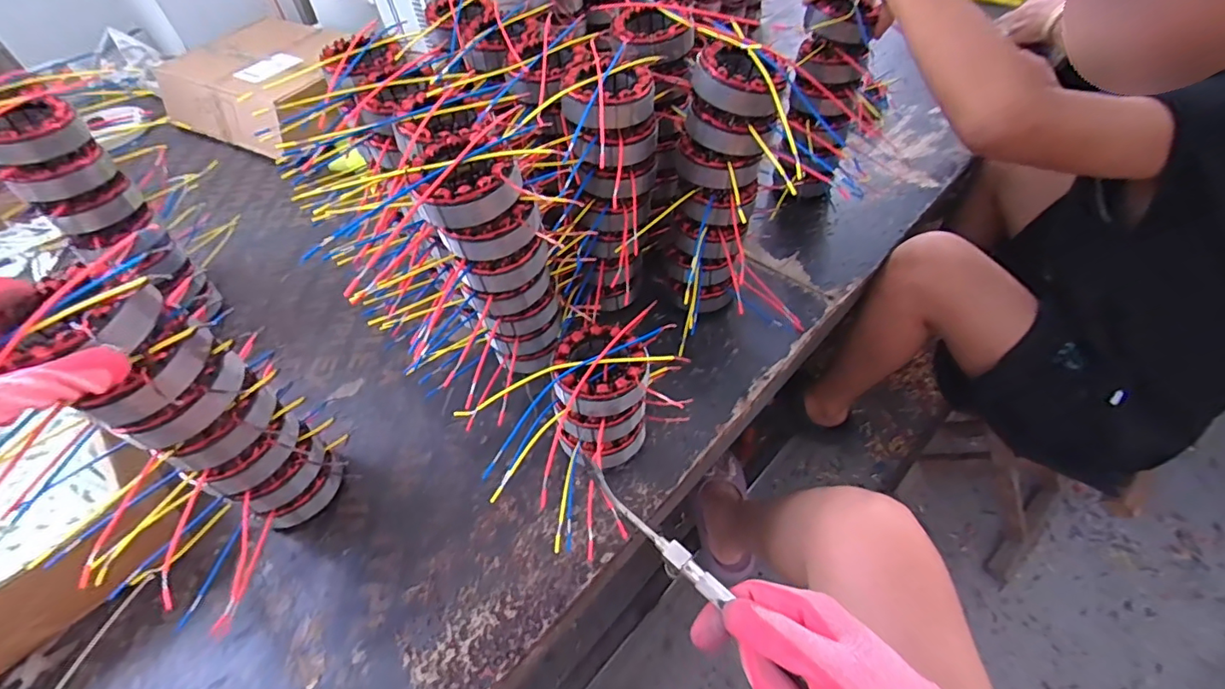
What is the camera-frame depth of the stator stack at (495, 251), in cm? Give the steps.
Edge pixels: (436, 133), (547, 362)
True size across the view ≈ 24.7 cm
Apparent size = sqrt((547 - 436)^2 + (362 - 133)^2) = 254 px
Focal length ≈ 530 px
Depth = focal length * true size / apparent size = 530 * 24.7 / 254 = 51.5 cm
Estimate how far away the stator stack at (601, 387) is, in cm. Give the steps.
Edge pixels: (605, 324), (605, 469)
True size across the view ≈ 14.0 cm
Apparent size = 469 - 324 = 145 px
Depth = focal length * true size / apparent size = 530 * 14.0 / 145 = 51.2 cm
